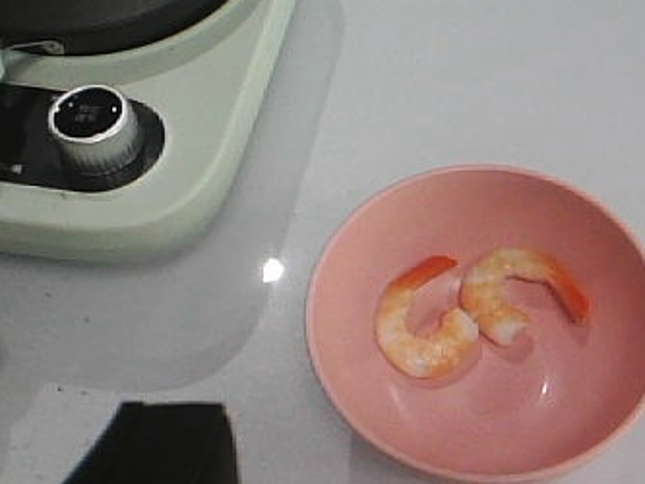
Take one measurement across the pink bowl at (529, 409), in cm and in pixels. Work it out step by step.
Actual span ≈ 13.2 cm
Opposite edges: (327, 245), (644, 404)
Span in the image = √((644 - 327)² + (404 - 245)²) = 355 px
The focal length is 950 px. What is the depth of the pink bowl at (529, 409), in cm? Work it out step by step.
Depth = focal length × actual span / span in the image = 950 × 13.2 / 355 = 35.3 cm
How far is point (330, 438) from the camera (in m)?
0.388
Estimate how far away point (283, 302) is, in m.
0.425
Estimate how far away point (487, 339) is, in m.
0.400
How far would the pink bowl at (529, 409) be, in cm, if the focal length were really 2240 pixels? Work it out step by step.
Depth = focal length × actual span / span in the image = 2240 × 13.2 / 355 = 83.3 cm
